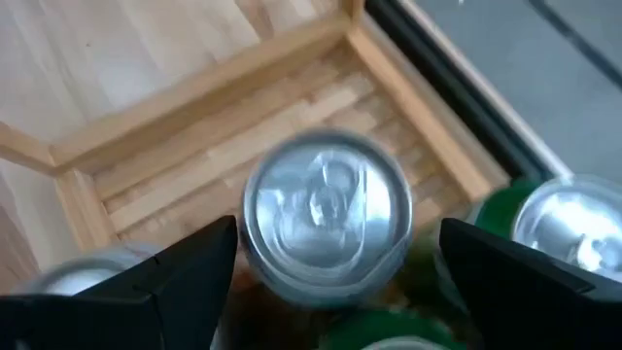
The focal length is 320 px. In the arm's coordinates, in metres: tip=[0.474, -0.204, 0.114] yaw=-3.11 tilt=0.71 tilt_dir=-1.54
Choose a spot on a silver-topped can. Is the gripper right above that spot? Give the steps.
Silver-topped can: pixel (326, 219)
Where the gripper would land: (347, 228)
Error right in the picture ≈ -0.007 m
Error up in the picture ≈ 0.001 m
Picture right, in the arm's axes = (cos(yaw), sin(yaw)) = (cos(-3.11), sin(-3.11)) = (-1.000, -0.032)
Picture up, in the arm's axes = (-sin(yaw), cos(yaw)) = (0.032, -1.000)
Move = error right × picture right + error up × picture up = -0.007 × (-1.000, -0.032) + 0.001 × (0.032, -1.000) = (0.007, -0.001) m
Goal = tip + move = (0.474, -0.204) + (0.007, -0.001) = (0.481, -0.205) m
Distance to move = √(0.007² + (-0.001)²) = 0.007 m
Lined up (within 0.02 m)? 0.007 < 0.02, so yes
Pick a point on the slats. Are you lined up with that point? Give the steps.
Slats: pixel (243, 126)
Where the gripper would land: (347, 228)
Error right in the picture ≈ -0.067 m
Error up in the picture ≈ 0.096 m
Picture right, in the arm's axes = (cos(yaw), sin(yaw)) = (cos(-3.11), sin(-3.11)) = (-1.000, -0.032)
Picture up, in the arm's axes = (-sin(yaw), cos(yaw)) = (0.032, -1.000)
Move = error right × picture right + error up × picture up = -0.067 × (-1.000, -0.032) + 0.096 × (0.032, -1.000) = (0.070, -0.094) m
Goal = tip + move = (0.474, -0.204) + (0.070, -0.094) = (0.544, -0.298) m
Distance to move = √(0.070² + (-0.094)²) = 0.117 m
Lined up (within 0.02 m)? 0.117 ≥ 0.02, so no
